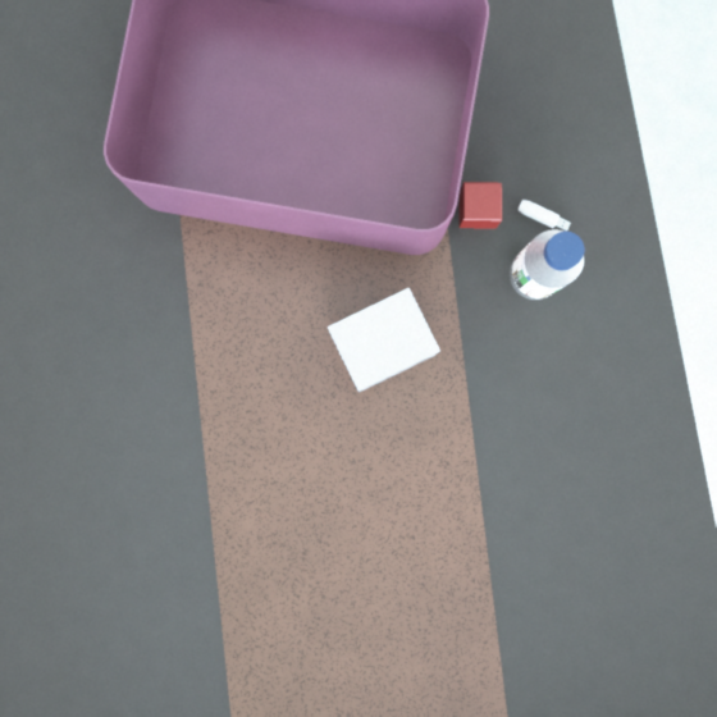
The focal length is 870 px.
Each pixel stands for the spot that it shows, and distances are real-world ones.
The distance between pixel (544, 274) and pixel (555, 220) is 10.8cm.
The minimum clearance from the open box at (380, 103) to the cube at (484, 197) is 0.7cm.
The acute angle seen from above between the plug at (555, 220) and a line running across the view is 26°.
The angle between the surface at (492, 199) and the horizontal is 0°.
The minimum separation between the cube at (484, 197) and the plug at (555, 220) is 2.0cm.
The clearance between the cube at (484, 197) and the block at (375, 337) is 8.3cm.
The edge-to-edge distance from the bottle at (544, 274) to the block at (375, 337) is 9.5cm.
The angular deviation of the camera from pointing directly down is 4°.
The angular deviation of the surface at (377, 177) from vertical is 90°.
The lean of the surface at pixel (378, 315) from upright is 90°.
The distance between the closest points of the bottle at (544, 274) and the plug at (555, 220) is 2.2cm.
